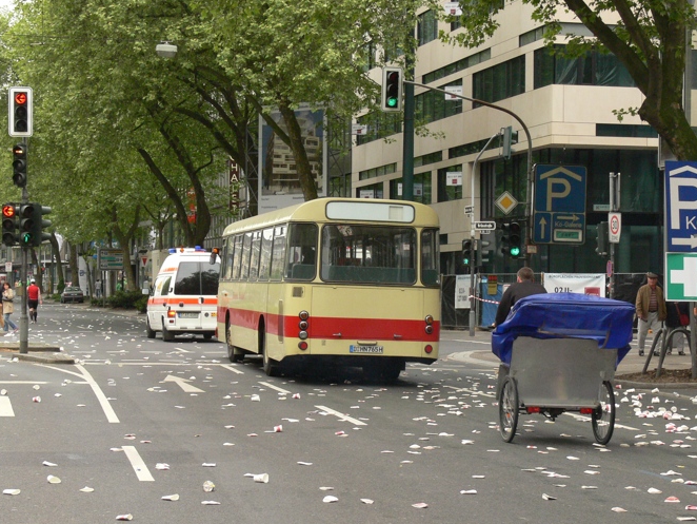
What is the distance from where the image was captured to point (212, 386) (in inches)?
744

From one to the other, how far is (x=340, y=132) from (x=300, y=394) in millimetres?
26461

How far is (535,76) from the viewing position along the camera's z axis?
44686 mm

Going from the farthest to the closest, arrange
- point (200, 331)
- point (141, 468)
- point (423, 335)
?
point (200, 331) → point (423, 335) → point (141, 468)

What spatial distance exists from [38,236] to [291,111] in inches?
616

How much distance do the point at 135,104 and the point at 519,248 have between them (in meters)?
17.0

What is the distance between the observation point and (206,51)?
1589 inches

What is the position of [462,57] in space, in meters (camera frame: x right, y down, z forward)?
(4.78, -8.55, 50.97)

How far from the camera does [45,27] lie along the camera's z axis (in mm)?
43688

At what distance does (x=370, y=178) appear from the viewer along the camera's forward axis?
61.7 meters

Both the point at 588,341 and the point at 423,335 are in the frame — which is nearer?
the point at 588,341

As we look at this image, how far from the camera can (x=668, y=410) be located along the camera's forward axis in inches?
628

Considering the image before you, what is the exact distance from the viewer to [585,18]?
20.2m

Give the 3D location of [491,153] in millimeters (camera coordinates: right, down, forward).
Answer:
(5616, -4270, 47920)

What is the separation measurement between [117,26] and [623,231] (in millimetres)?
19731

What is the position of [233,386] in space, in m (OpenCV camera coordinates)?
(-1.80, 1.94, 18.92)

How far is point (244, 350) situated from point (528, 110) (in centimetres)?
2335

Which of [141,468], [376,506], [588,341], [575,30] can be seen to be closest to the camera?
[376,506]

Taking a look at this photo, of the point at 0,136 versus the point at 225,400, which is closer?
the point at 225,400

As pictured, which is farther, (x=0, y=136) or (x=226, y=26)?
(x=0, y=136)

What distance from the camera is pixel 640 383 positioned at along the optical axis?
64.4ft

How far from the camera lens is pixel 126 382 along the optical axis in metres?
19.6

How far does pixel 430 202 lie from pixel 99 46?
18.7 m
